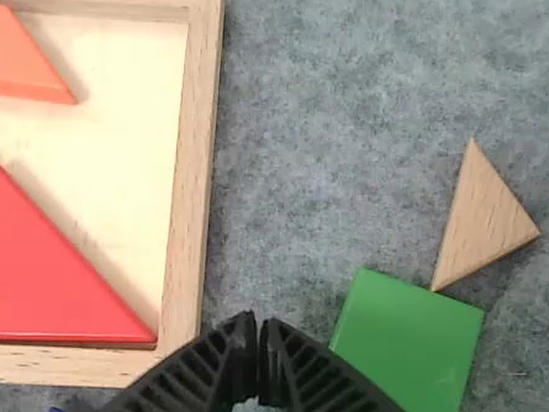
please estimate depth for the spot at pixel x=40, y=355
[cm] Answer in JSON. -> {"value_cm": 14.4}
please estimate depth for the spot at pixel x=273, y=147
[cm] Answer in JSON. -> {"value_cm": 17.4}
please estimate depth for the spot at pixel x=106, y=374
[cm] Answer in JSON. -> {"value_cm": 14.3}
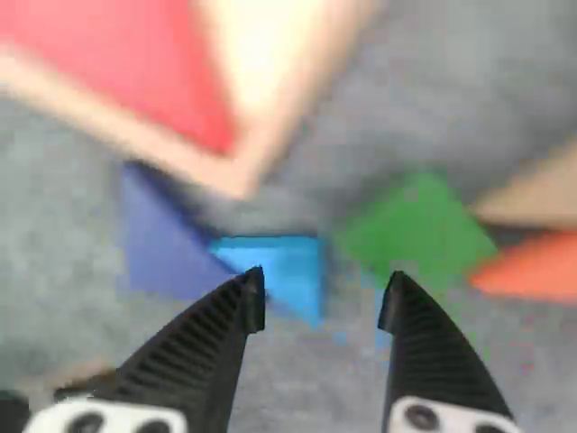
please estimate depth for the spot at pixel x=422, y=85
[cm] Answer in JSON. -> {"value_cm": 11.2}
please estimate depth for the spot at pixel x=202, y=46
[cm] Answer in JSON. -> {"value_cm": 10.2}
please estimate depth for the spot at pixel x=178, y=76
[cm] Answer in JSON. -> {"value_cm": 10.5}
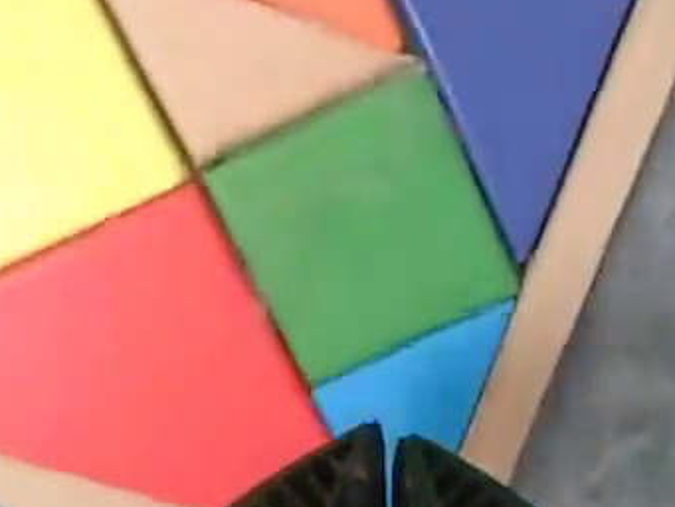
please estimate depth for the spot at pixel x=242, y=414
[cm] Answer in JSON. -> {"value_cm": 14.7}
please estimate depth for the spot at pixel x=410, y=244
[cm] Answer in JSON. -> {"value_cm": 14.5}
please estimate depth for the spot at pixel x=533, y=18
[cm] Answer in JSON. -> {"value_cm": 13.9}
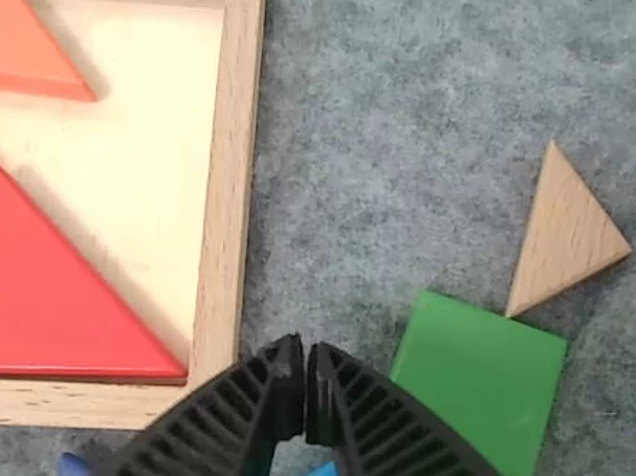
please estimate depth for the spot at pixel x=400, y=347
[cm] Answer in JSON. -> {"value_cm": 15.0}
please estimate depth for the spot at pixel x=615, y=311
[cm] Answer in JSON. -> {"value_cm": 16.1}
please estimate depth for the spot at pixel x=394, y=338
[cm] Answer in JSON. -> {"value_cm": 16.0}
